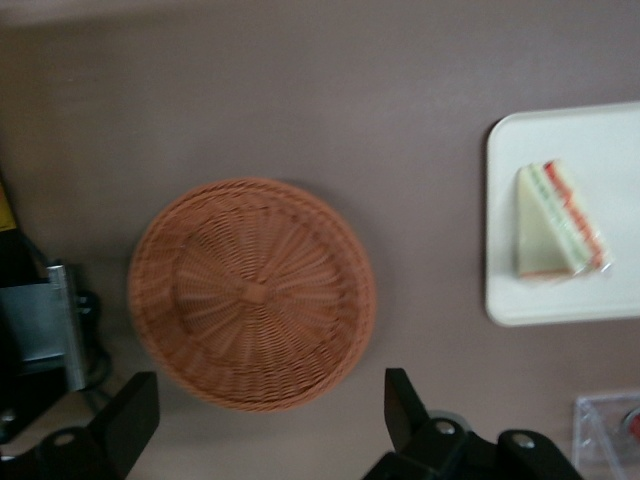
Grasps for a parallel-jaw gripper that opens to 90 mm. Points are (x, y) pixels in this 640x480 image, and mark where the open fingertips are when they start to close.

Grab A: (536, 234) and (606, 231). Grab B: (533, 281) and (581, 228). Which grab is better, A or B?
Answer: A

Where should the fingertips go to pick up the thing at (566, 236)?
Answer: [[541, 251], [611, 240]]

